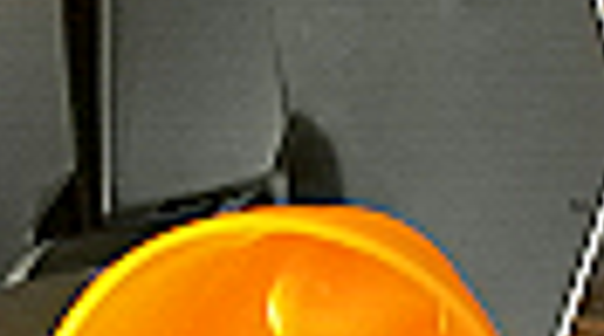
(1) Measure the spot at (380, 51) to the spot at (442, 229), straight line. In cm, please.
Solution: 13.0
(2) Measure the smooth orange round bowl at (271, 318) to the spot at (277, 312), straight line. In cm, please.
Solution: 0.2
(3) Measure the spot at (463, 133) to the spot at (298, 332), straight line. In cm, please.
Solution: 27.1
